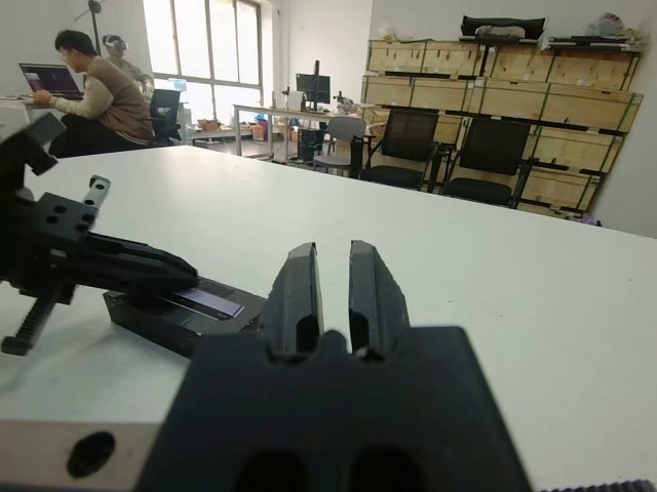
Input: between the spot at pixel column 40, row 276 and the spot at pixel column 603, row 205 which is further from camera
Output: The spot at pixel column 603, row 205.
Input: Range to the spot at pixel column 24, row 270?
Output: Approx. 0.18 meters.
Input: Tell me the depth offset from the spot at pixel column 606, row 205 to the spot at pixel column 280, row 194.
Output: Approx. -1.62 meters.
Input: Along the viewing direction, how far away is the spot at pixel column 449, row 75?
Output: Approx. 2.62 meters.
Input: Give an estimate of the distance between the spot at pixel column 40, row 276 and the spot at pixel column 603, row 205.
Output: Approx. 2.94 meters.
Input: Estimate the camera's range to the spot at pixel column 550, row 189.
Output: Approx. 2.35 meters.
